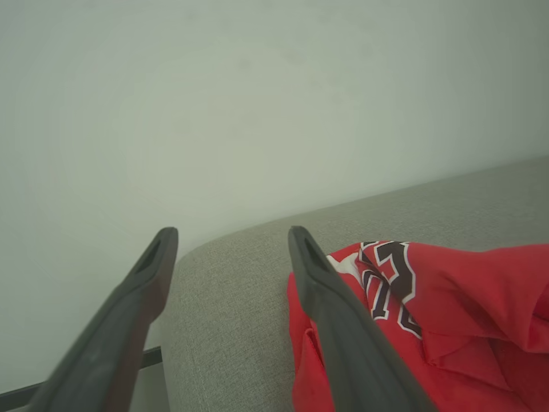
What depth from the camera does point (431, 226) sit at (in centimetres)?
38.5

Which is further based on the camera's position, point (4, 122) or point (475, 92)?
point (475, 92)

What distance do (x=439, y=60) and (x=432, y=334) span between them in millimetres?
451

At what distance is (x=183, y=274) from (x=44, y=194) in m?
0.214

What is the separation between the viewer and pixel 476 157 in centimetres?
62.2

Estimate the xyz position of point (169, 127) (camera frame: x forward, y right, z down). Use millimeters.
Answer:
(364, -137, -102)

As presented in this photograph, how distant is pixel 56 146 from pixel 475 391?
1.487ft

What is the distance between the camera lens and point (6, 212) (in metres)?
0.326

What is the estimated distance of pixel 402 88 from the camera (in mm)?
467

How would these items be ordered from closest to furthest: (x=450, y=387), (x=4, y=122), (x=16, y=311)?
(x=450, y=387) → (x=4, y=122) → (x=16, y=311)

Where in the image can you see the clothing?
(479, 297)

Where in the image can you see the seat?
[232,320]

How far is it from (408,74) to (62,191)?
0.527 metres

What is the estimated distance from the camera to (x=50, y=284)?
0.390 meters

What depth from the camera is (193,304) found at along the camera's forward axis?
28.9cm

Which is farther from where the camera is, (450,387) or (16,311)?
(16,311)

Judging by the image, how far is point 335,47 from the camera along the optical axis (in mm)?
395

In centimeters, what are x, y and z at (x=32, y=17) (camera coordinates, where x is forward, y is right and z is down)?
(26.1, -24.1, -19.1)

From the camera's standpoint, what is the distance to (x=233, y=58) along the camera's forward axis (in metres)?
0.353
